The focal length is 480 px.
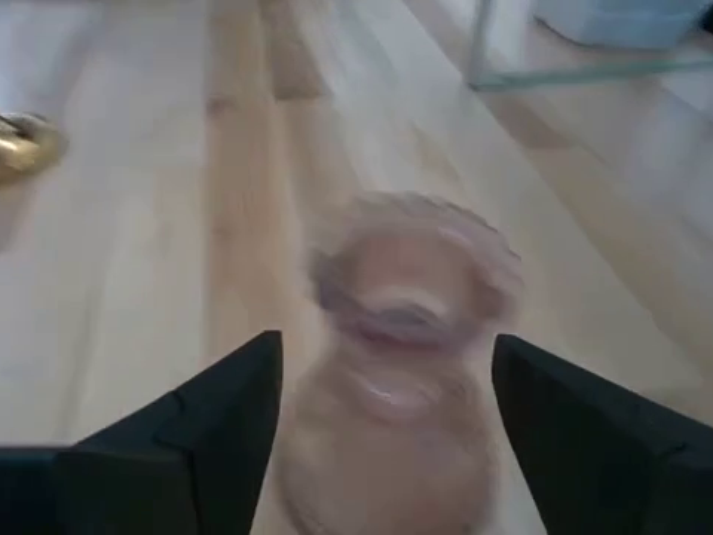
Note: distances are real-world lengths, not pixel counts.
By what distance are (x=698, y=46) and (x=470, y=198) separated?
27.5 centimetres

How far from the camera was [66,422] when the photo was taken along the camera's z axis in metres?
0.161

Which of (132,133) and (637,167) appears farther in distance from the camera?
(132,133)

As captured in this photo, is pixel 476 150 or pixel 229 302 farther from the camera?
pixel 476 150

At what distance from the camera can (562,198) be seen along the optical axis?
0.804 feet

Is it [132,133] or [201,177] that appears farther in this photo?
[132,133]

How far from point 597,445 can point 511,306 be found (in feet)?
0.435

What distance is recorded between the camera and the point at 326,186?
0.826 feet

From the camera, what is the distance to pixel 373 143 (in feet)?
0.918

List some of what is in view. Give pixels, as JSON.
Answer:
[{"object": "pinkish glass candle stick holder", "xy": [406, 349]}]

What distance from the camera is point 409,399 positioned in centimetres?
16.7

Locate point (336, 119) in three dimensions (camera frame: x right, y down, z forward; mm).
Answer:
(-12, -91, 299)

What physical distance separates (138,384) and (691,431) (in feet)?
0.538

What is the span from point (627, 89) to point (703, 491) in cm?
34.0

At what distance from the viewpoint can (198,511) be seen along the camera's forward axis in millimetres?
60

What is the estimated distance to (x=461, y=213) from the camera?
9.38 inches

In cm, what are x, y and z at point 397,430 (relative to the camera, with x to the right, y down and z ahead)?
(1.3, 5.3, 16.0)

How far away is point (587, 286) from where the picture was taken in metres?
0.205
